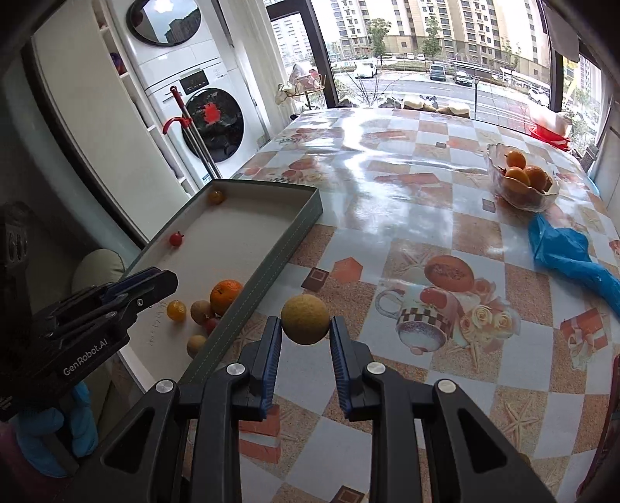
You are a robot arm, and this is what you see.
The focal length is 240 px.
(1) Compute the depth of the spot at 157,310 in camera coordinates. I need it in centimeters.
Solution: Roughly 25.5 cm.
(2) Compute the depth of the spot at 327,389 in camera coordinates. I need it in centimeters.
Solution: Roughly 16.8 cm.
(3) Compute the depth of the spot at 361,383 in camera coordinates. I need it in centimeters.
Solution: Roughly 7.3 cm.
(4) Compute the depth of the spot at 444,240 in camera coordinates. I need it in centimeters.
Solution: Roughly 22.1 cm.
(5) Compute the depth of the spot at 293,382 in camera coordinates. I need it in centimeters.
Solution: Roughly 17.7 cm.
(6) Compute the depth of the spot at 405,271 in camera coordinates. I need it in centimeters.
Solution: Roughly 21.4 cm.
